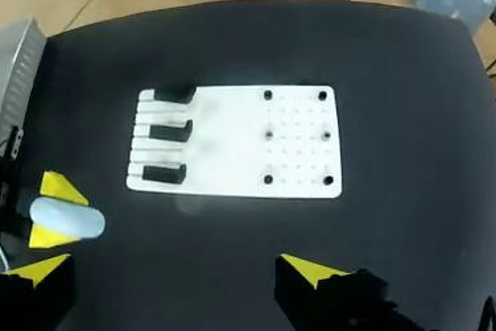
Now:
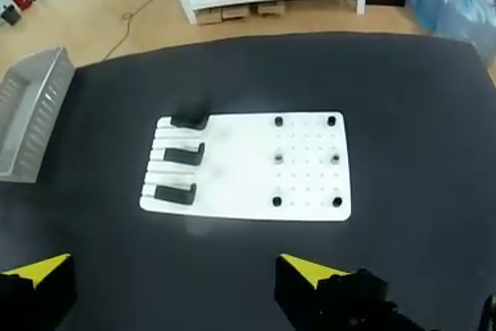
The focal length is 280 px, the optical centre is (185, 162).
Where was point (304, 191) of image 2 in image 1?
[295, 169]
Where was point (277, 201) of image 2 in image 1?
[268, 179]
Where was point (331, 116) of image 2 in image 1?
[322, 91]
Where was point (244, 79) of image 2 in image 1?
[230, 48]
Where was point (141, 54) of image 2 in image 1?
[117, 20]
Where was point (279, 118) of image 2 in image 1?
[268, 91]
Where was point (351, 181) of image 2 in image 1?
[342, 158]
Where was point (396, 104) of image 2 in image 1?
[386, 81]
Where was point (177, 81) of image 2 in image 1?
[158, 49]
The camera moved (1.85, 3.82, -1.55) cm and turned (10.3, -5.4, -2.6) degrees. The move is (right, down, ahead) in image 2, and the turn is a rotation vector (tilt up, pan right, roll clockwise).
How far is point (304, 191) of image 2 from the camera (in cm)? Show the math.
In image 1: (295, 169)
Lens distortion: too large to triangulate
Depth ≈ 33.9 cm
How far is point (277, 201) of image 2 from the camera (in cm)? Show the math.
In image 1: (268, 179)
Lens distortion: small
Corrected for the turn = (268, 179) rotated by (-10.3, 5.4, 2.6) degrees = (299, 237)
Shift in y = 237 - 201 = 36 px
Pixels from centre = 237 - 162 = 75 px
Depth = (focal length * move down - pixels from centre * move ahead) / shift = (280 * 3.82 - 75 * (-1.55)) / 36 = (1069.6 - (-116.25)) / 36 = 1185.85 / 36 = 32.9 cm
